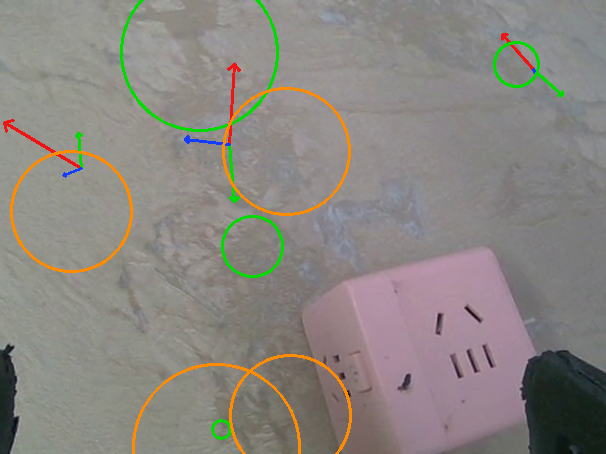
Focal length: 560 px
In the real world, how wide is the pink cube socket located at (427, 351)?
approximately 7.9 cm
